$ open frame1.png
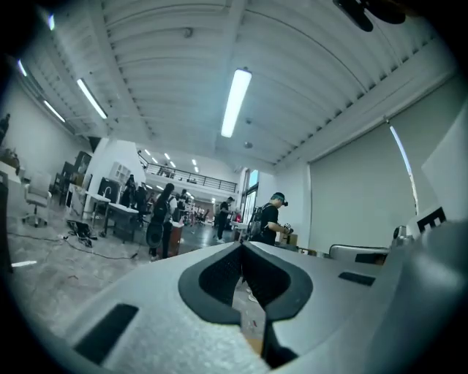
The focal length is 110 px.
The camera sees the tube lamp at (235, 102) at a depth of 122 cm.
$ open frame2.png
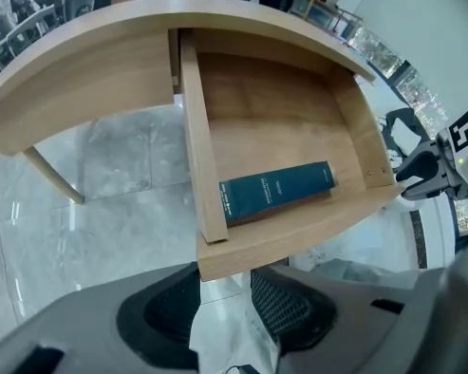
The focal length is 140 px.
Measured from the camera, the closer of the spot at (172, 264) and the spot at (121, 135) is the spot at (172, 264).
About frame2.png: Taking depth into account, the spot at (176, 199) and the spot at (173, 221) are 7 cm apart.
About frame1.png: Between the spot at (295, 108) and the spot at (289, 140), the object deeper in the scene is the spot at (289, 140).
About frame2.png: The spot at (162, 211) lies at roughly 43 cm from the camera.
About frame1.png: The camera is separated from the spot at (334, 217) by 144 cm.
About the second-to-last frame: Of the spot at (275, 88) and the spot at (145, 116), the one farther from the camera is the spot at (145, 116).
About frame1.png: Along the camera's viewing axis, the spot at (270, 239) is 138 cm out.
